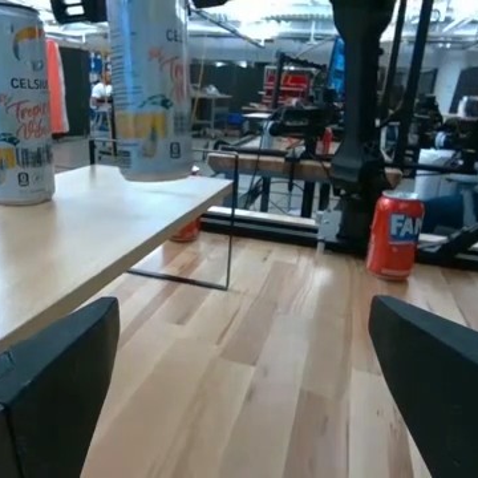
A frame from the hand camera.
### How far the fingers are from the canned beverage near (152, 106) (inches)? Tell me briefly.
The canned beverage near (152, 106) is 9.2 inches away.

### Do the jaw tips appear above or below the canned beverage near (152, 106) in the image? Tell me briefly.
In the image, the jaw tips are below the canned beverage near (152, 106).

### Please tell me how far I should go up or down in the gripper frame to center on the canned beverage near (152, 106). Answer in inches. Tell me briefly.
The gripper should go 1.6 inches up.

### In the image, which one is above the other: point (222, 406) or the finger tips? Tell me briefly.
The finger tips appear above point (222, 406) in the image.

